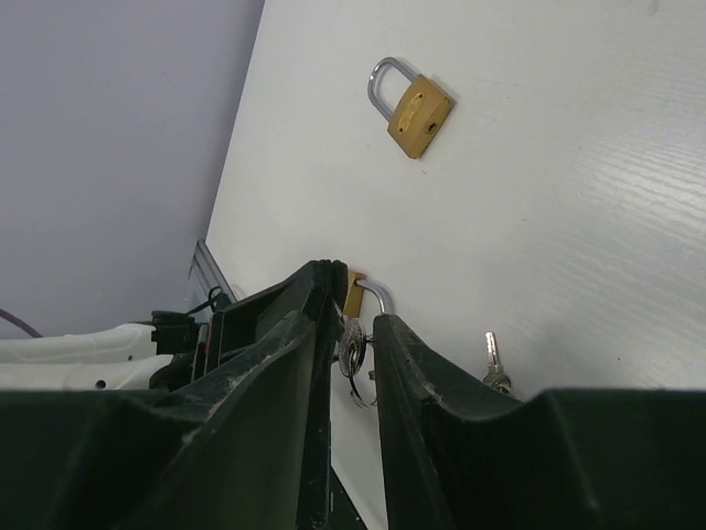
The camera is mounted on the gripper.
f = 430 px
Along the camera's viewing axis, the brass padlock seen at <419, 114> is 35 centimetres out.
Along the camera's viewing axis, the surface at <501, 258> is 30 centimetres out.
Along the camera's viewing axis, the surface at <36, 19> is 60 centimetres out.
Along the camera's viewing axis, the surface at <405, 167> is 39 centimetres out.
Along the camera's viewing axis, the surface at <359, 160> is 44 centimetres out.
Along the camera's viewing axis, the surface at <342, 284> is 17 centimetres out.
